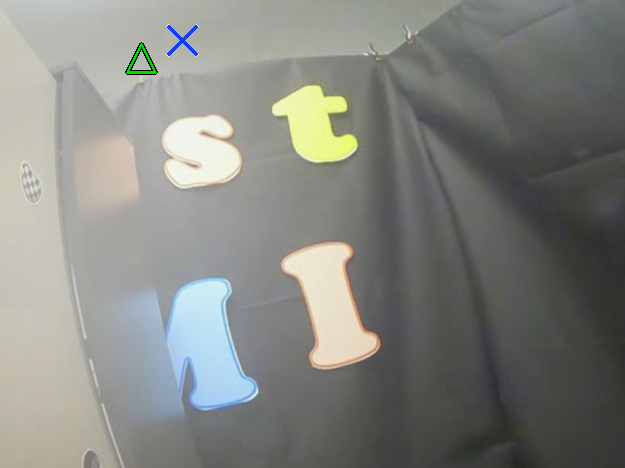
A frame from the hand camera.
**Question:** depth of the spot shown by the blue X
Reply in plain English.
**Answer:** The spot shown by the blue X is at a depth of 117 centimeters.

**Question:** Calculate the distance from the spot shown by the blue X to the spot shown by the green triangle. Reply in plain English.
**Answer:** The straight-line distance between the spot shown by the blue X and the spot shown by the green triangle is 14 centimeters.

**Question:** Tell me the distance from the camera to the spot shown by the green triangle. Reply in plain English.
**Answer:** The spot shown by the green triangle lies at roughly 113 centimeters from the camera.

